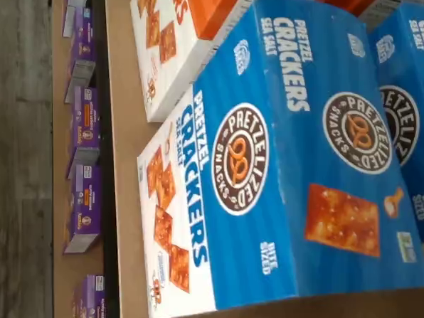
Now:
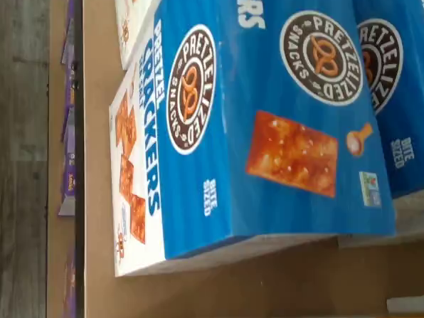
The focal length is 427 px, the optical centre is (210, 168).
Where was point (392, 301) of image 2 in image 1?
out of view
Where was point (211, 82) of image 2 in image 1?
[264, 156]
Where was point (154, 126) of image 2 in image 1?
[197, 185]
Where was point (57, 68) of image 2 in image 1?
[60, 107]
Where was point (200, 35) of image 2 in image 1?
[249, 112]
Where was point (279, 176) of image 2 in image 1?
[333, 240]
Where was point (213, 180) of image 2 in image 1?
[272, 243]
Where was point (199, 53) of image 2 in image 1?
[248, 127]
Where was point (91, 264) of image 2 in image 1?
[127, 309]
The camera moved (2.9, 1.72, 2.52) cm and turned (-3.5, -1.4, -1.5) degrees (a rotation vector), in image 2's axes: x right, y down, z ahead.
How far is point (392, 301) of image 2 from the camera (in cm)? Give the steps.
Same point in image 1: out of view, so can't triangulate
Depth by eye ≈ 40.2 cm
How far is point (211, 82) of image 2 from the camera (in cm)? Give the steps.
Same point in image 1: (264, 156)
Lens distortion: small
With the camera's turn undone = (264, 156) rotated by (3.5, 1.4, 1.5) degrees = (275, 131)
Shift in x = 275 − 211 = 64 px
Pixels from centre = 275 − 210 = 65 px
Depth = (focal length × move right − pixels from centre × move ahead) / shift = (427 × 2.9 − 65 × 2.52) / 64 = (1238.3 − 163.8) / 64 = 1074.5 / 64 = 16.8 cm
